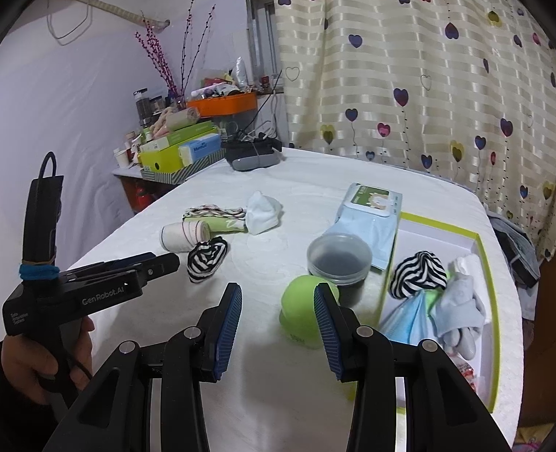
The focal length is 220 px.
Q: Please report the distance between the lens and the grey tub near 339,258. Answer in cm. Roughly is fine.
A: 22 centimetres
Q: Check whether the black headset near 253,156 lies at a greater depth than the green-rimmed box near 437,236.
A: Yes
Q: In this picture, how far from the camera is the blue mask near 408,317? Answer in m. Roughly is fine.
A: 0.18 metres
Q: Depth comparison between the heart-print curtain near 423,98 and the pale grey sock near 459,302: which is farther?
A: The heart-print curtain
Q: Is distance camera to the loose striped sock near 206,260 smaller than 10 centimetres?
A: No
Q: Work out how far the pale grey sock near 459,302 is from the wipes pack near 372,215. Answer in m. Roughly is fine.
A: 0.15 metres
